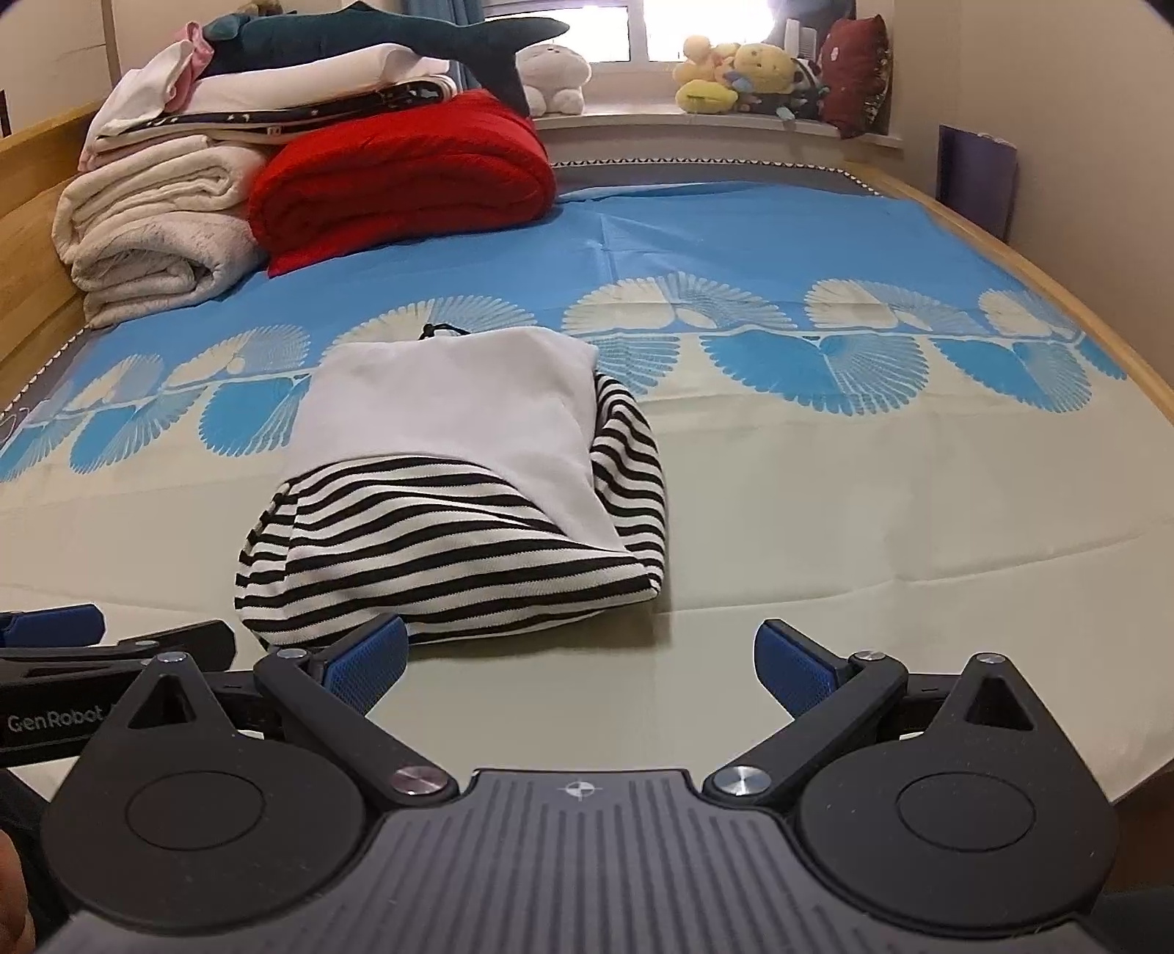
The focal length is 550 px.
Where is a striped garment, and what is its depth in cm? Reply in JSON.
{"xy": [434, 541], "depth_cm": 28.1}
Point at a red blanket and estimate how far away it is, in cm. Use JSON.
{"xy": [462, 164], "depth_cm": 77.4}
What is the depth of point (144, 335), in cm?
76.2
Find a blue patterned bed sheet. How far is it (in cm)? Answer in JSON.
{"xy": [821, 299], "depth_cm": 60.7}
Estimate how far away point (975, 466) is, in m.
0.377
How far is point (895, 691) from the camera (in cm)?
7.5
